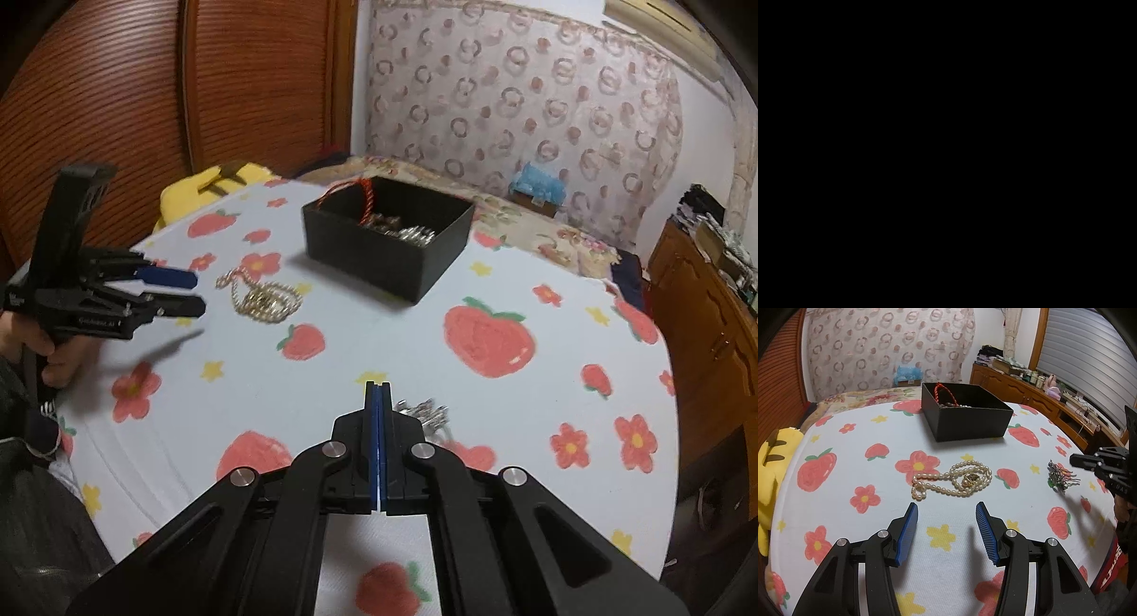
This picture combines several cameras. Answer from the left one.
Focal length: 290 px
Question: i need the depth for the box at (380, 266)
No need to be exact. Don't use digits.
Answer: twenty-four centimetres

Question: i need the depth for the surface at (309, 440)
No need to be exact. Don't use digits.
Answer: sixteen centimetres

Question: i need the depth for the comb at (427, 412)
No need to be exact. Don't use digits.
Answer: seventeen centimetres

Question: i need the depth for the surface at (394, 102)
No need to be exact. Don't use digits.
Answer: one hundred seventy-six centimetres

